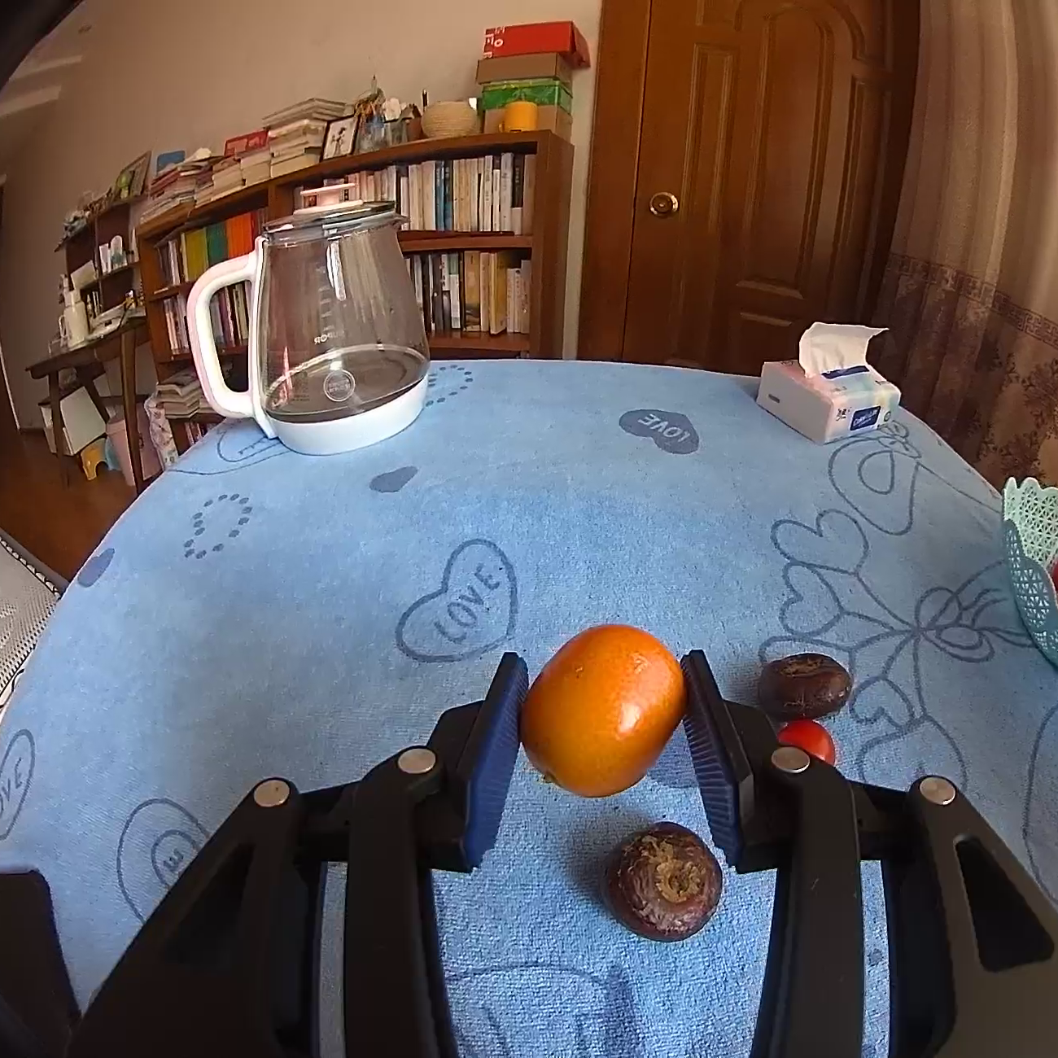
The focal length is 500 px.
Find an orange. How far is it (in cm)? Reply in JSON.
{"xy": [604, 710], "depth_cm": 9.8}
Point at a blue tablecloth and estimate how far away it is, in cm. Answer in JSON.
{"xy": [525, 504], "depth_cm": 30.7}
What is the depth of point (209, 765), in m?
0.15
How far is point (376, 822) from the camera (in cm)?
6.0
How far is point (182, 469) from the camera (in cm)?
29.7
